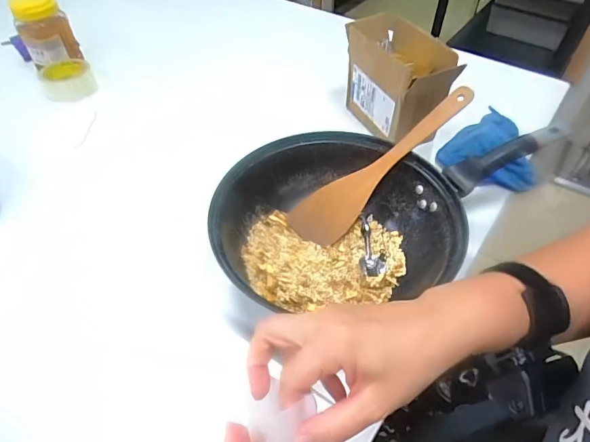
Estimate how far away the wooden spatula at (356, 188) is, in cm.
61.2
